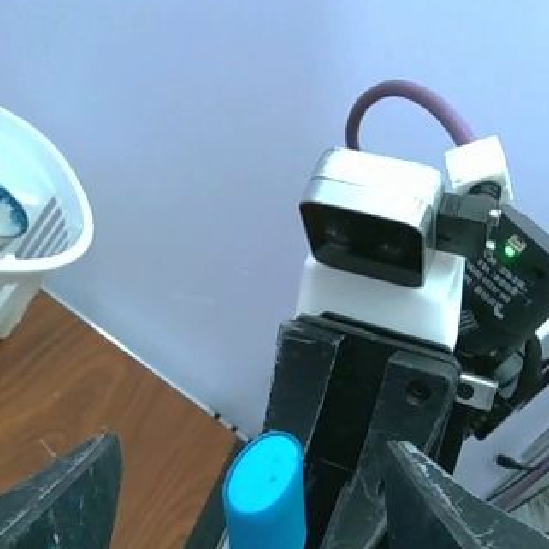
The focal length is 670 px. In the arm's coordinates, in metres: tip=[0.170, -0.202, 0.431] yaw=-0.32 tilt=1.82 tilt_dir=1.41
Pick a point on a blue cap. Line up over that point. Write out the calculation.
Blue cap: at (265, 488)
Where the gripper would land: (225, 477)
Error right in the image ≈ 0.009 m
Error up in the image ≈ 0.000 m
Image right, in the arm's axes = (cos(yaw), sin(yaw)) = (cos(-0.32), sin(-0.32)) = (0.949, -0.315)
Image up, in the arm's axes = (-sin(yaw), cos(yaw)) = (0.315, 0.949)
Move = error right * image right + error up * image up = 0.009 * (0.949, -0.315) + 0.000 * (0.315, 0.949) = (0.009, -0.003) m
Target = tip + move = (0.170, -0.202) + (0.009, -0.003) = (0.179, -0.205) m
Distance to move = sqrt(0.009^2 + (-0.003)^2) = 0.009 m
Already lined up (within 0.02 m)? 0.009 < 0.02, so yes
